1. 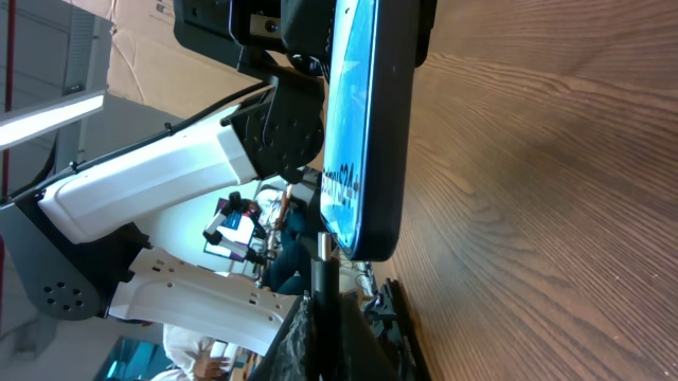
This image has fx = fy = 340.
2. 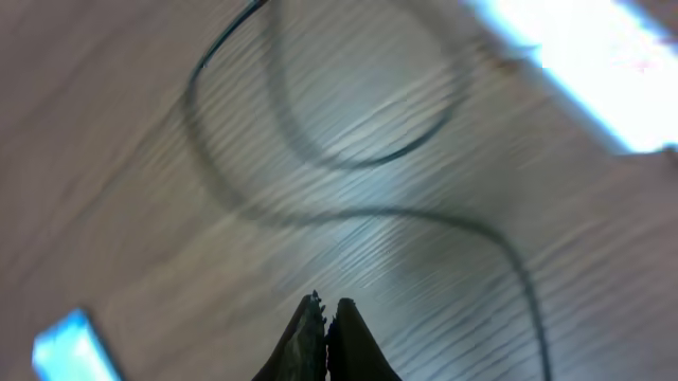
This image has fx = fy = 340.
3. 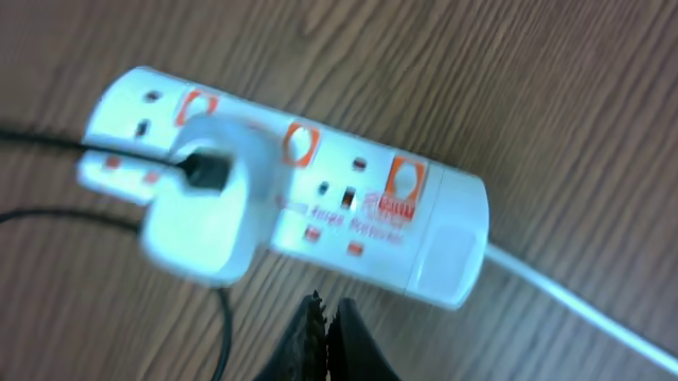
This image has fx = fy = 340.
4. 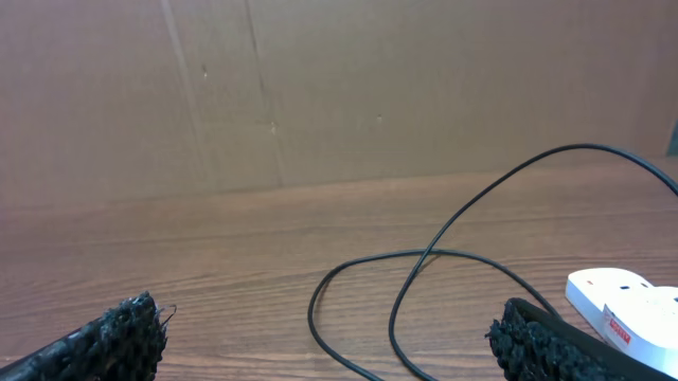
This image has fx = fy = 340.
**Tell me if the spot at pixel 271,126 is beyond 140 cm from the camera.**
no

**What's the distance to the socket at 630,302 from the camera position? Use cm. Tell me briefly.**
I'd say 24.9 cm.

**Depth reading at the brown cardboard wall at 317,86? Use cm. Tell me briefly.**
It's roughly 57.7 cm from the lens.

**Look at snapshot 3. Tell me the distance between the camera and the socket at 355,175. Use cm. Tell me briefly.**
The depth is 16.4 cm.

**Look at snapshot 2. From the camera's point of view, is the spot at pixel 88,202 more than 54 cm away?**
no

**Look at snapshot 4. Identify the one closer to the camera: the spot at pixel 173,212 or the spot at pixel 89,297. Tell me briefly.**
That would be the spot at pixel 89,297.

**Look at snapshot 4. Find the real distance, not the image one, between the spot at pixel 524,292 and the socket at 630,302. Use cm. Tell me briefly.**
My estimate is 9.0 cm.

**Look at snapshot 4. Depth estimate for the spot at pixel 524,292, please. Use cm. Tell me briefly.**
I'd say 33.1 cm.

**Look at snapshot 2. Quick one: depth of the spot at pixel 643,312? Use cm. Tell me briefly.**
Estimated at 25.1 cm.

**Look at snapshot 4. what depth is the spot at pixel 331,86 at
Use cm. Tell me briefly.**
Approximately 57.4 cm.

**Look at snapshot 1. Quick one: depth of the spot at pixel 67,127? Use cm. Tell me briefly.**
The camera is 343.5 cm from the spot at pixel 67,127.

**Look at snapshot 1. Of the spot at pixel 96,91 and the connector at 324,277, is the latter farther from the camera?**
no

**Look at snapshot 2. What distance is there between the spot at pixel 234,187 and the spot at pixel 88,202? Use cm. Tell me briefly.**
About 16.0 cm, straight-line.

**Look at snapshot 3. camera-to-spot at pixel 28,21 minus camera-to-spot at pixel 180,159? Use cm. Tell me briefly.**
6.3 cm, approximately.

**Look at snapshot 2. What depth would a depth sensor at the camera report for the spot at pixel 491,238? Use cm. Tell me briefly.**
26.9 cm.

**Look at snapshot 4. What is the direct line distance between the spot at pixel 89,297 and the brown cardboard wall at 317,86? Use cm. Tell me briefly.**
Close to 44.1 cm.

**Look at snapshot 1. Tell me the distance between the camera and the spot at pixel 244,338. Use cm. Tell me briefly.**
36.3 cm.

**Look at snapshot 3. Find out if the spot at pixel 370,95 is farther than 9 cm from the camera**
yes

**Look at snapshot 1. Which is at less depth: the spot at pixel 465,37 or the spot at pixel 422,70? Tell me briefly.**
The spot at pixel 465,37 is in front.

